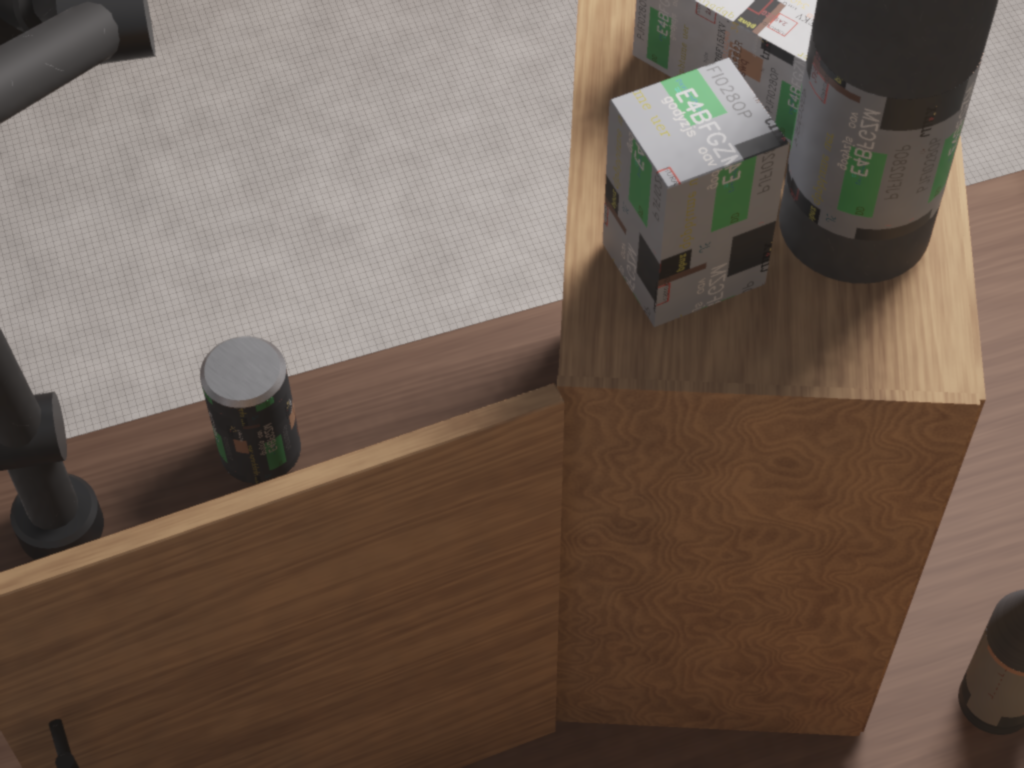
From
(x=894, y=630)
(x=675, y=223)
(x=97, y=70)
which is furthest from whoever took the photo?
(x=97, y=70)

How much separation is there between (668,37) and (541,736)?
1.791 feet

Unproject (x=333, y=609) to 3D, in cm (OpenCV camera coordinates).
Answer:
(-10.6, 13.3, 112.7)

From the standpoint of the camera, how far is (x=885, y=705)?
1.428 m

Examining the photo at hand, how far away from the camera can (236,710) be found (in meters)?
1.184

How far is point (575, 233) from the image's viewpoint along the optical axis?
1102 mm

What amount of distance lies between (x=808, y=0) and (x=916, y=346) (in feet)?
0.699

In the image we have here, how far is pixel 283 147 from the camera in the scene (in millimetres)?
2698

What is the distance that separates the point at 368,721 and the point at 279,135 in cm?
156.8

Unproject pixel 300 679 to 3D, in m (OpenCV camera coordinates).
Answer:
(-0.131, 0.184, 1.184)

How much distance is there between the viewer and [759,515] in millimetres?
1149

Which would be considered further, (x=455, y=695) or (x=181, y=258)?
(x=181, y=258)

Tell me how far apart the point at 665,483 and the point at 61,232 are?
1.675 meters

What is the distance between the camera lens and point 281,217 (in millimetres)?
2629

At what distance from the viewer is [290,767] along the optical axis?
1.283 metres

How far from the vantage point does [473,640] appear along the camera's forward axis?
4.053 feet

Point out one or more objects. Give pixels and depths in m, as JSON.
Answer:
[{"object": "can", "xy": [251, 409], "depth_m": 1.442}]

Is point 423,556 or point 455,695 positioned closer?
point 423,556
